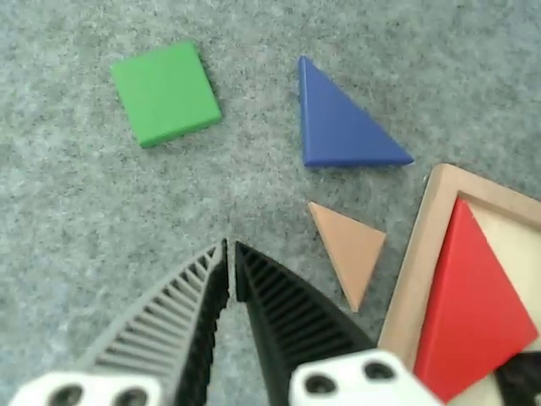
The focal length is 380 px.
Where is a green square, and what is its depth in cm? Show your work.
Position in the image: (167, 93)
Edges: (150, 50), (180, 136)
Apparent size = √((180 - 150)² + (136 - 50)²) = 91 px
Physical size ≈ 3.4 cm
Depth = focal length · physical size / apparent size = 380 · 3.4 / 91 = 14.2 cm
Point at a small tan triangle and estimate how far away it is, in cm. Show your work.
Position in the image: (351, 255)
Edges: (330, 258), (385, 235)
Apparent size = √((385 - 330)² + (258 - 235)²) = 60 px
Physical size ≈ 2.3 cm
Depth = focal length · physical size / apparent size = 380 · 2.3 / 60 = 14.6 cm
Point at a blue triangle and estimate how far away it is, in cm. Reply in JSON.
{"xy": [342, 127], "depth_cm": 15.4}
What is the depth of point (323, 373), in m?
0.073
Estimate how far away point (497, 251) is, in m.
0.160
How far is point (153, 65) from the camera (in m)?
0.148
